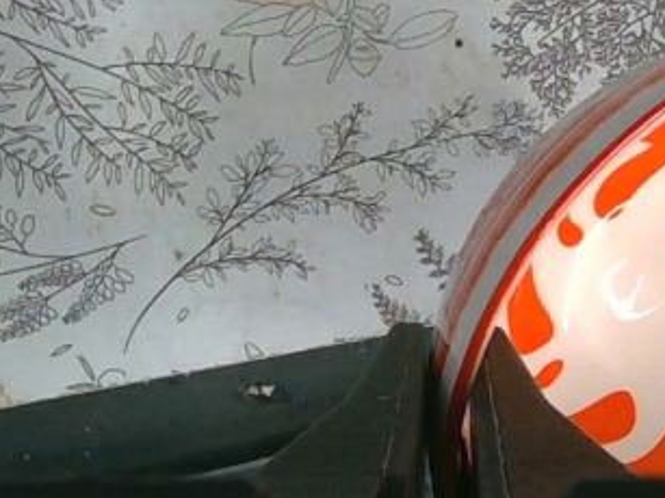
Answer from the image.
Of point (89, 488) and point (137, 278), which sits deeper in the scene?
point (137, 278)
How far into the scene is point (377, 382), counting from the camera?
11.4 centimetres
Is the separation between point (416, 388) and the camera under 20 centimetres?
yep
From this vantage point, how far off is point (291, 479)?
8.4 centimetres
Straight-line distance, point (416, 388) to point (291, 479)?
3.1 centimetres
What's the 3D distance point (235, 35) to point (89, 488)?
21.2 centimetres
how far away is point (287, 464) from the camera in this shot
9.0 centimetres
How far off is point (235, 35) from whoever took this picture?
23.9 centimetres
